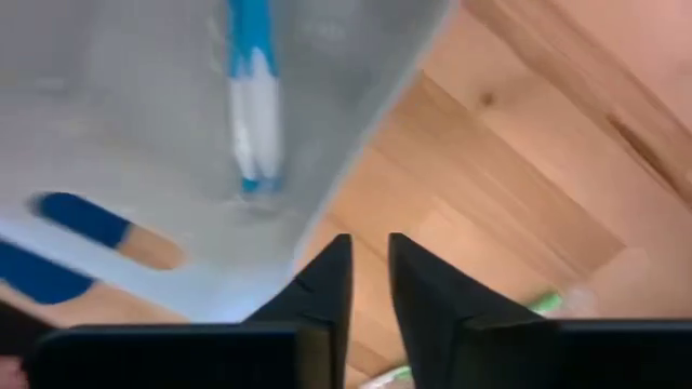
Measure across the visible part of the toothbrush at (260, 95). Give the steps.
Real span ~ 2.5 cm
Edge pixels: (228, 97), (279, 94)
Span in pixels = sqrt((279 - 228)**2 + (97 - 94)**2) = 51 px
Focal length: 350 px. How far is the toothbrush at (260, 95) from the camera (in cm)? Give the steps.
Distance = focal length * real span / span in pixels = 350 * 2.5 / 51 = 17.2 cm
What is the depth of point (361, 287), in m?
0.217
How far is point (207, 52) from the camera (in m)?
0.163
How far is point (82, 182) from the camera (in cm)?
19.4
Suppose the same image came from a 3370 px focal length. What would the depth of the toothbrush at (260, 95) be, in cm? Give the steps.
Distance = focal length * real span / span in pixels = 3370 * 2.5 / 51 = 165.2 cm
